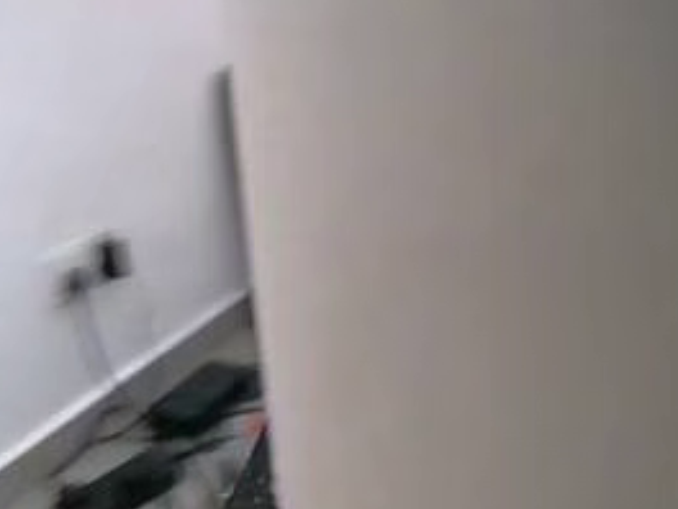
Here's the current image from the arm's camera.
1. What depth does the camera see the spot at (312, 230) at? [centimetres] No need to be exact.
6 centimeters
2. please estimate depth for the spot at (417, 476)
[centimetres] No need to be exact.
6 centimeters
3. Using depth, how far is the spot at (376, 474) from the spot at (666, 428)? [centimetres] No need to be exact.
2 centimeters
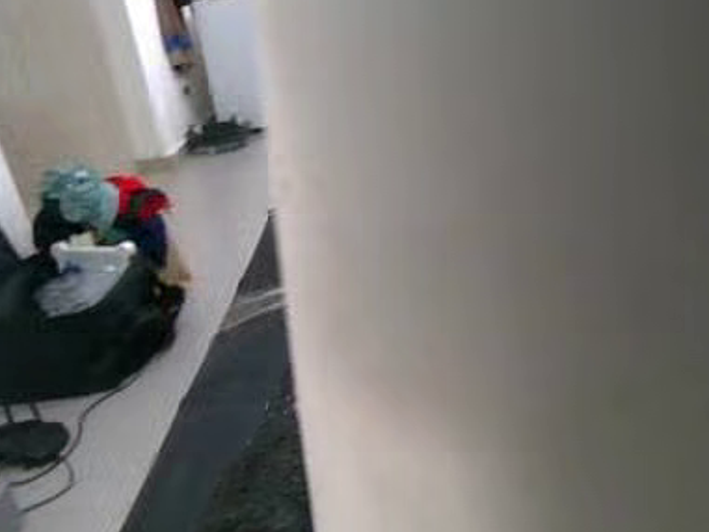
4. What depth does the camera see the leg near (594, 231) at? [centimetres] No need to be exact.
5 centimeters
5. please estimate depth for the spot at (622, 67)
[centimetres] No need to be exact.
5 centimeters
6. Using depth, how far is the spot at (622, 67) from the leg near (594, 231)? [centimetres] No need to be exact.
1 centimeter
